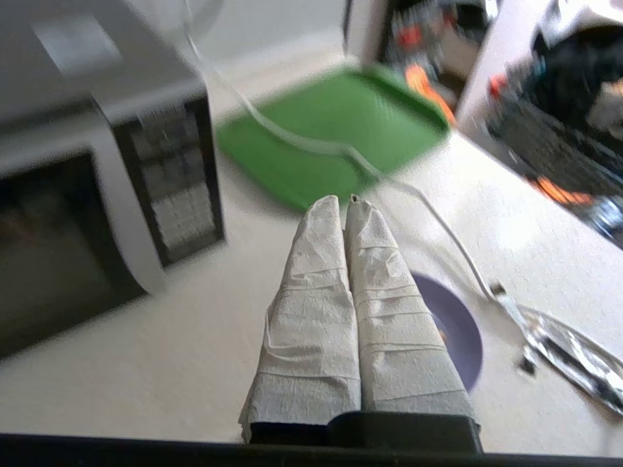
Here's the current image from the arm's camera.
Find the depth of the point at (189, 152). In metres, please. Roughly 0.434 meters.
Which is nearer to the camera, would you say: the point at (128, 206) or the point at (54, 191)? The point at (54, 191) is nearer the lens.
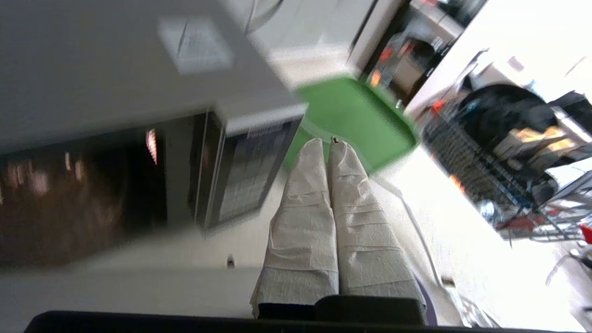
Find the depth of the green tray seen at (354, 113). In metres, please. Roughly 0.777 meters.
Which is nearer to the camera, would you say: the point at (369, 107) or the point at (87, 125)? The point at (87, 125) is nearer the lens.
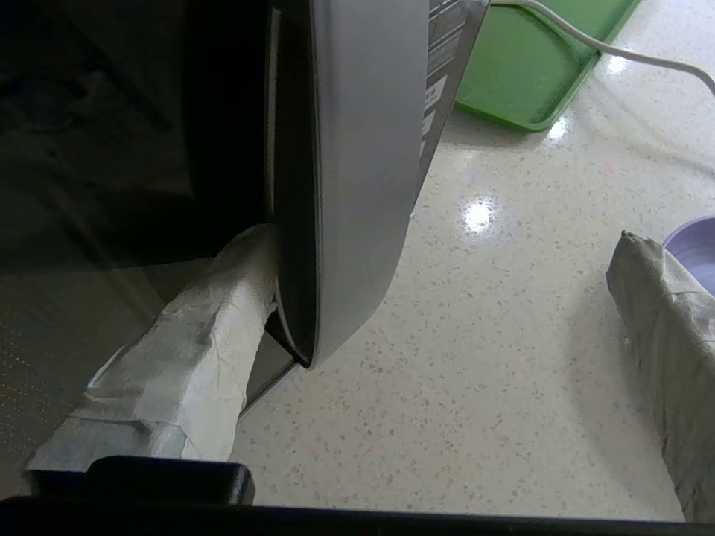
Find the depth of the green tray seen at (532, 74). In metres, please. Roughly 0.395 meters.
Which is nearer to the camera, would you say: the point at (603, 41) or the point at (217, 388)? The point at (217, 388) is nearer the lens.
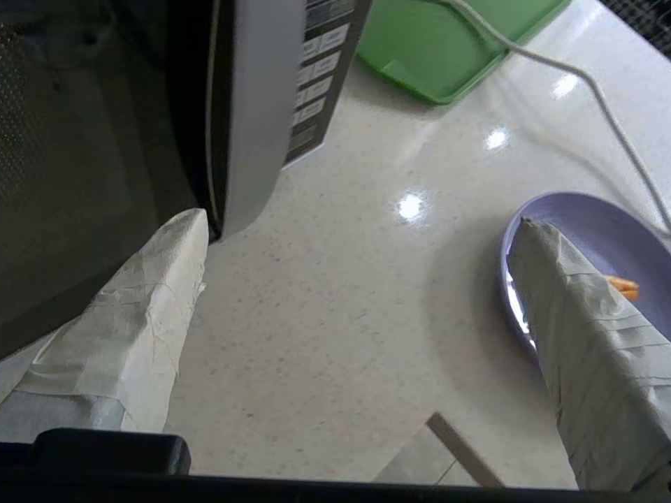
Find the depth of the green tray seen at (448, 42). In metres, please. Roughly 0.477 meters.
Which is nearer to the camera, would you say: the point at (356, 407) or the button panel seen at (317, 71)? The button panel seen at (317, 71) is nearer the lens.
